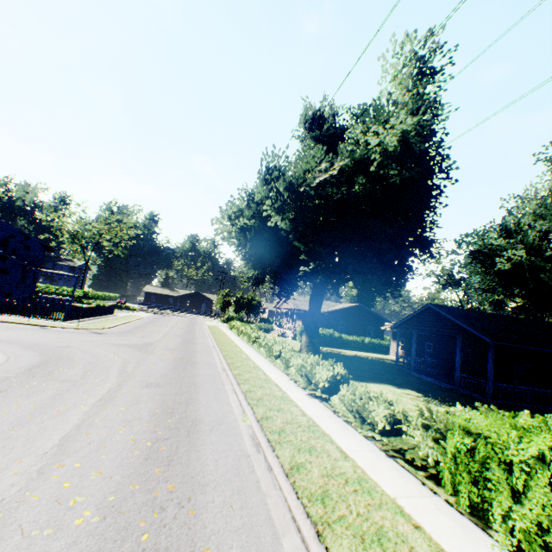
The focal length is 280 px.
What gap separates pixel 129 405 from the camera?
319 inches

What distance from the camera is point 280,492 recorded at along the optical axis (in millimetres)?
5188

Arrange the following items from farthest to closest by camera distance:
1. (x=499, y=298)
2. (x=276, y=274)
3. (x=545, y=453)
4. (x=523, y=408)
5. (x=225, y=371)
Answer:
(x=499, y=298) > (x=276, y=274) > (x=523, y=408) > (x=225, y=371) > (x=545, y=453)

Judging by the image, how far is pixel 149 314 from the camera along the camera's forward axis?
48.8 m

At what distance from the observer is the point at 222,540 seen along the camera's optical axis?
394 cm

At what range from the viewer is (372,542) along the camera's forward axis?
4.14 meters

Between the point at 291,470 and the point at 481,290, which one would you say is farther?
the point at 481,290

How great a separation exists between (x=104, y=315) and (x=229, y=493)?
35.0 metres

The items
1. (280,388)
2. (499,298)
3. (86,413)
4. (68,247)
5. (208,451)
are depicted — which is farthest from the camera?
(68,247)

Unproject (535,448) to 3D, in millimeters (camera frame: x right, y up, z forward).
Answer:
(4061, -2709, 4324)

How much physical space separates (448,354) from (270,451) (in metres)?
25.9

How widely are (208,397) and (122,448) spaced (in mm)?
4207

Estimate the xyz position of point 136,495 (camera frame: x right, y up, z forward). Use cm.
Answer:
(-229, -362, 455)

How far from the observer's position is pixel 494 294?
3516 cm

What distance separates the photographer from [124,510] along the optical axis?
4203mm

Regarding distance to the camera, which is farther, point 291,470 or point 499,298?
point 499,298

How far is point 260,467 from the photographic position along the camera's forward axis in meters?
5.92

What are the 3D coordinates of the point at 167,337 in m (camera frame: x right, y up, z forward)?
(-9.15, -5.21, 23.33)

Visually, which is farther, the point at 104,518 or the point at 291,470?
the point at 291,470

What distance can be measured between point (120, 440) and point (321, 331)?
32288 mm

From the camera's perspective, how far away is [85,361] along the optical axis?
12062 mm

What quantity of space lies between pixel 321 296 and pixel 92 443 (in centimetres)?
2243

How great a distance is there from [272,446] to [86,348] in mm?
12703
